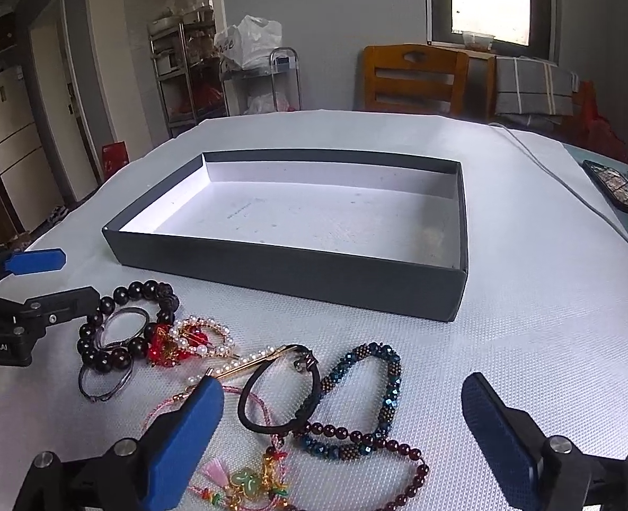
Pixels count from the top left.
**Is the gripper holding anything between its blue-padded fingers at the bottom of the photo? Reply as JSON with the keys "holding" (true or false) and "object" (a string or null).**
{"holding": false, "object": null}

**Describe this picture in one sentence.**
Open robot gripper fingers are over a table with a white cover, where a pile of bracelets and other jewellery lies in front of an empty, shallow box with dark sides and a white inside.

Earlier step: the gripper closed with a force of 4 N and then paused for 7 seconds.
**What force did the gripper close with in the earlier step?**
The gripper closed with a force of 4 N.

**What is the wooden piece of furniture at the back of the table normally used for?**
It is a chair, which is normally used for sitting on.

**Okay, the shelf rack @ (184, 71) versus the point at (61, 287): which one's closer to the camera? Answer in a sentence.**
The point at (61, 287) is the nearer one.

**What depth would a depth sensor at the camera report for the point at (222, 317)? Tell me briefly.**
Depth: 21.0 centimetres.

